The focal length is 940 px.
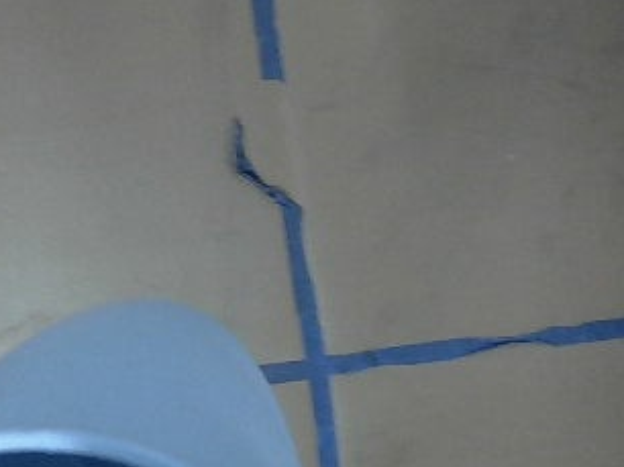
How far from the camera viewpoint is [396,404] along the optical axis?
1.462 ft

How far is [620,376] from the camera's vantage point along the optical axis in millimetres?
447

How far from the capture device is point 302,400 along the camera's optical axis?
1.458ft

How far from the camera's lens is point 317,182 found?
0.426 m

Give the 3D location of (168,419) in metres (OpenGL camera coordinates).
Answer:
(-0.022, -0.028, -0.141)

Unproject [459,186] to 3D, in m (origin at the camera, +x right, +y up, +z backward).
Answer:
(0.066, 0.021, -0.429)

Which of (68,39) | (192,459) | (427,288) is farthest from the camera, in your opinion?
(427,288)

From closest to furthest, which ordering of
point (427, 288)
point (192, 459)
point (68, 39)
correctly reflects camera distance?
1. point (192, 459)
2. point (68, 39)
3. point (427, 288)

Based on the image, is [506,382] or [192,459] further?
[506,382]

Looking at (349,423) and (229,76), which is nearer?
(229,76)

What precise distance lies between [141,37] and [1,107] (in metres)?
0.071

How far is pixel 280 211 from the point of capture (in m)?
0.428

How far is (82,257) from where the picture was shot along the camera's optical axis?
42.7 cm

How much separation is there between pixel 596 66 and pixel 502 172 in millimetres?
60

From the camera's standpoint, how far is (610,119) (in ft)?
1.398

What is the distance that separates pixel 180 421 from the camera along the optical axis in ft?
0.466

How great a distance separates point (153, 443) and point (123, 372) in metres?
0.031

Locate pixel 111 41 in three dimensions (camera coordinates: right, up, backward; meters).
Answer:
(-0.088, 0.084, -0.411)

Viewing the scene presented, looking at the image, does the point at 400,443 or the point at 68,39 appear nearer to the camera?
the point at 68,39

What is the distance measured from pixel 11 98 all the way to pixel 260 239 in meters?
0.128

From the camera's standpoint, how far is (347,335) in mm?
439

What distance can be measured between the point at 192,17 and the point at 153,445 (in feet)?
1.020

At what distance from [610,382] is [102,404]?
0.356m
